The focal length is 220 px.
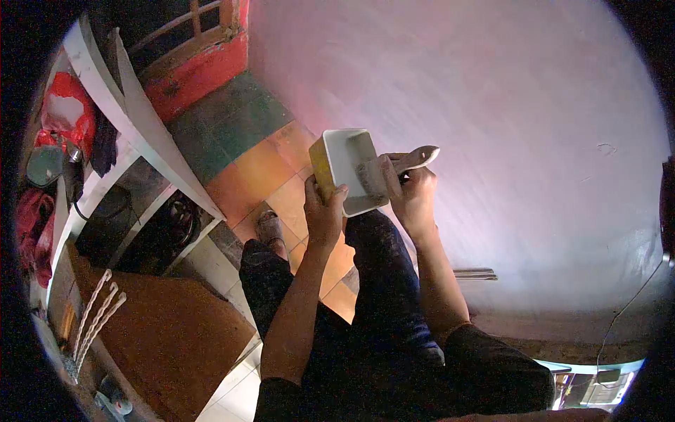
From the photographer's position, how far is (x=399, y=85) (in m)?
0.530

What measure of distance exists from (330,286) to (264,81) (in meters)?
1.094

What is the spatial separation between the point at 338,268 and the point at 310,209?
681 millimetres

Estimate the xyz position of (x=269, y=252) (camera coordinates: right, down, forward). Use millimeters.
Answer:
(-150, 81, 403)

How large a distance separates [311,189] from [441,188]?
49.2 cm

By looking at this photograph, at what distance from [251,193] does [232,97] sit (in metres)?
0.539

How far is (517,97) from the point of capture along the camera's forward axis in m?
0.342

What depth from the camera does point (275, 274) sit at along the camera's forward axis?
1.238 ft

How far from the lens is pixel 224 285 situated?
798 millimetres

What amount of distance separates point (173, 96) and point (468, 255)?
1617 mm

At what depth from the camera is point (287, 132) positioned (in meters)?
1.020

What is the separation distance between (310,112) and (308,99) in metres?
0.071

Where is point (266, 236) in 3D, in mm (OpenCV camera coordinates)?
(-330, 104, 847)

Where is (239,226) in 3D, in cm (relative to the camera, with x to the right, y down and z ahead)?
(-46.3, 6.5, 85.3)

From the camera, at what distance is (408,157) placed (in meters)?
0.301

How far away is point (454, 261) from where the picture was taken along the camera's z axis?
853mm

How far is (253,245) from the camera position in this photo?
41.2cm

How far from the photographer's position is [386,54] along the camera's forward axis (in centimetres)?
48.2
